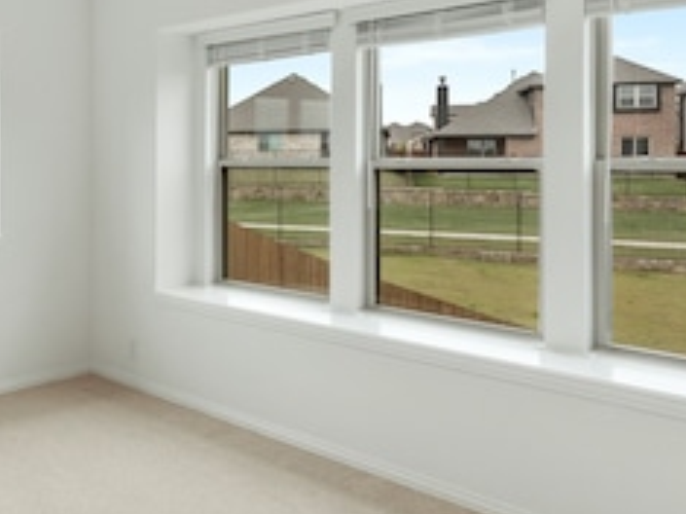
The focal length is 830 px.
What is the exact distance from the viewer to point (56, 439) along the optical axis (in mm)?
3808

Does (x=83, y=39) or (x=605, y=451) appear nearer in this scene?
(x=605, y=451)

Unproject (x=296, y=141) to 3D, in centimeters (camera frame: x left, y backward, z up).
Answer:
(26, -432, 61)

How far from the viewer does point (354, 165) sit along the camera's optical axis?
404 centimetres

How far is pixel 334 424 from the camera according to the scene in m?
3.84

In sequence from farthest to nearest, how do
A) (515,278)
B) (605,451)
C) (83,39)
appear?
(83,39) → (515,278) → (605,451)

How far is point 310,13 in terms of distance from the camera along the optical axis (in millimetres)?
3972

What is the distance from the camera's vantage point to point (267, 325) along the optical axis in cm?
402

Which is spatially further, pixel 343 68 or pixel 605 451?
pixel 343 68

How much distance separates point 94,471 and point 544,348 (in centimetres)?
187

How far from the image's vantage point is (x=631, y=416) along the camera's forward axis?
3.10 m

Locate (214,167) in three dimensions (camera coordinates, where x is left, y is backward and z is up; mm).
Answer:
(741, -4664, 509)

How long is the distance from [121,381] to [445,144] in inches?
89.7

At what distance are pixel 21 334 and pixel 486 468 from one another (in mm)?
2540

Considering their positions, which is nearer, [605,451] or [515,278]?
[605,451]

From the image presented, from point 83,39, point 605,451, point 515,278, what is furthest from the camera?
point 83,39

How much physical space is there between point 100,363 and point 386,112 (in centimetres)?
227

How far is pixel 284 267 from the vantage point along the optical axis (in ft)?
14.9

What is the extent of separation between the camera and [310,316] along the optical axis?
4.04m

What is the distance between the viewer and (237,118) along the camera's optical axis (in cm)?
457

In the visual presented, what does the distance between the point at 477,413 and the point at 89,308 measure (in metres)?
2.47

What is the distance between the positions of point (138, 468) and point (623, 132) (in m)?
2.34

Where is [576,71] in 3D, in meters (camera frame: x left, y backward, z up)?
(-0.85, -3.34, 0.72)
